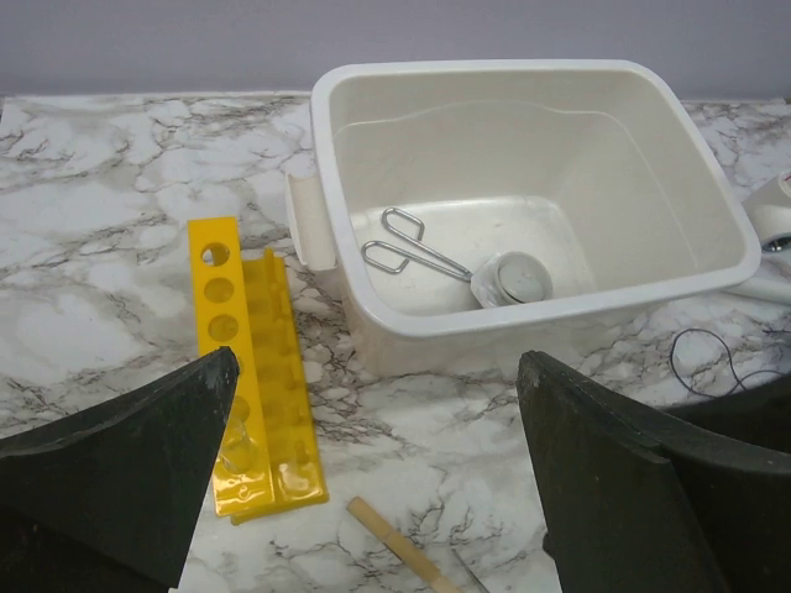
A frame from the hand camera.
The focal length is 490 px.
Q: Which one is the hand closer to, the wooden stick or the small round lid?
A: The wooden stick
